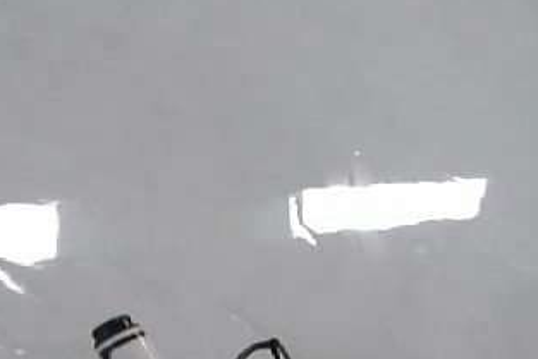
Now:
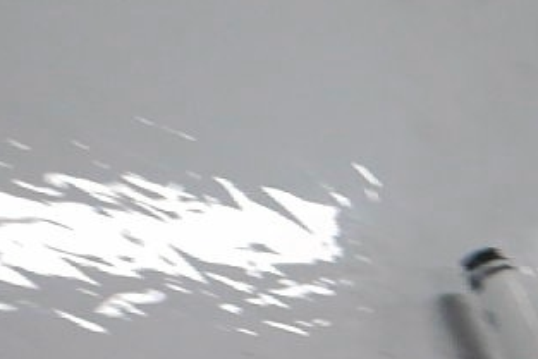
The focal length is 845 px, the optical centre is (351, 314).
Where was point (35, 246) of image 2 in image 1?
out of view
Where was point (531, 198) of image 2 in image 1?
[168, 243]
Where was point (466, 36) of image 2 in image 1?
[83, 75]
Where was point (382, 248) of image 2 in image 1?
out of view
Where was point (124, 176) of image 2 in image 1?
out of view
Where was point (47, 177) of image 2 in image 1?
out of view
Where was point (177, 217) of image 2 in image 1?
out of view
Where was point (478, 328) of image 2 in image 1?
out of view
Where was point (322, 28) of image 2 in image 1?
out of view
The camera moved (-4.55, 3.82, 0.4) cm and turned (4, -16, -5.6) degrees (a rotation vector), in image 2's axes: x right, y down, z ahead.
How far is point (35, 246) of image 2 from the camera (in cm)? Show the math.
Same point in image 1: out of view, so can't triangulate
Depth ≈ 22.6 cm
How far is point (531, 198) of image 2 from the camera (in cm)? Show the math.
Same point in image 1: (168, 243)
Lens distortion: small
With the camera's turn undone = (168, 243) rotated by (-4, 16, 5.6) degrees = (412, 298)
Disparity in x = 412 - 531 = -119 px
Pixels from centre = 412 - 351 = 61 px
Depth = (focal length · move right - pixels from centre · move ahead) / disparity = (845 · (-4.55) - 61 · 0.4) / (-119) = (-3844.75 - 24.4) / (-119) = -3869.15 / (-119) = 32.5 cm
